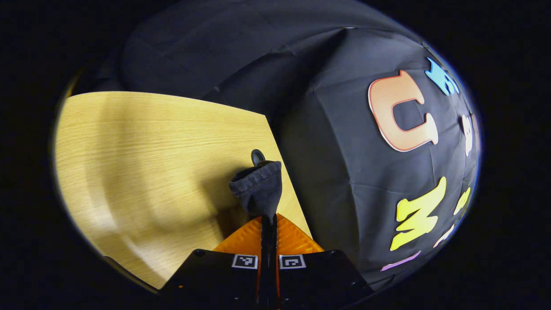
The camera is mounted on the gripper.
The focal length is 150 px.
Can you tell how far the spot at pixel [184, 220] is from the camera? -> about 12.3 cm
Can you tell how far the spot at pixel [377, 89] is from the camera? -> about 31.1 cm
Can you tell how far the spot at pixel [323, 62] is from the camera? -> about 35.1 cm
Can you tell how far the spot at pixel [246, 250] is from the camera? -> about 7.3 cm
